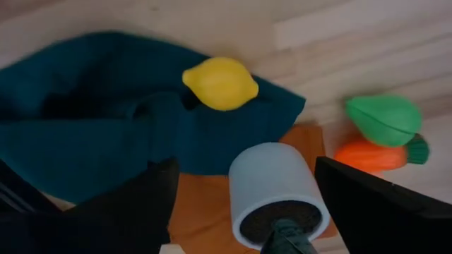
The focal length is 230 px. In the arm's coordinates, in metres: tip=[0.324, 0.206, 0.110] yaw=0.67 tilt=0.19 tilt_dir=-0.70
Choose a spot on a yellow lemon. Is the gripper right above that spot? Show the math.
Yellow lemon: at (220, 83)
Spot straight below the gripper: (236, 99)
Gap right in the image ≈ -0.012 m
Gap up in the image ≈ 0.014 m
Image right, in the arm's axes = (cos(yaw), sin(yaw)) = (cos(0.67), sin(0.67)) = (0.784, 0.621)
Image up, in the arm's axes = (-sin(yaw), cos(yaw)) = (-0.621, 0.784)
Move = gap right × image right + gap up × image up = -0.012 × (0.784, 0.621) + 0.014 × (-0.621, 0.784) = (-0.018, 0.004) m
New position = tip + move = (0.324, 0.206) + (-0.018, 0.004) = (0.306, 0.210) m
Distance to move = √((-0.018)² + 0.004²) = 0.018 m
Lined up (within 0.02 m)? 0.018 < 0.02, so yes
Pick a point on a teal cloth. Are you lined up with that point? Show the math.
Teal cloth: at (84, 127)
Spot straight below the gripper: (236, 99)
Gap right in the image ≈ -0.126 m
Gap up in the image ≈ -0.021 m
Image right, in the arm's axes = (cos(yaw), sin(yaw)) = (cos(0.67), sin(0.67)) = (0.784, 0.621)
Image up, in the arm's axes = (-sin(yaw), cos(yaw)) = (-0.621, 0.784)
Move = gap right × image right + gap up × image up = -0.126 × (0.784, 0.621) + (-0.021) × (-0.621, 0.784) = (-0.086, -0.095) m
New position = tip + move = (0.324, 0.206) + (-0.086, -0.095) = (0.238, 0.111) m
Distance to move = √((-0.086)² + (-0.095)²) = 0.128 m
Lined up (within 0.02 m)? 0.128 ≥ 0.02, so no
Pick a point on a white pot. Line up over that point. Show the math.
White pot: at (278, 190)
Spot straight below the gripper: (236, 99)
Gap right in the image ≈ 0.034 m
Gap up in the image ≈ -0.072 m
Image right, in the arm's axes = (cos(yaw), sin(yaw)) = (cos(0.67), sin(0.67)) = (0.784, 0.621)
Image up, in the arm's axes = (-sin(yaw), cos(yaw)) = (-0.621, 0.784)
Move = gap right × image right + gap up × image up = 0.034 × (0.784, 0.621) + (-0.072) × (-0.621, 0.784) = (0.071, -0.035) m
New position = tip + move = (0.324, 0.206) + (0.071, -0.035) = (0.395, 0.171) m
Distance to move = √(0.071² + (-0.035)²) = 0.079 m
Lined up before moving (within 0.02 m)? 0.079 ≥ 0.02, so no
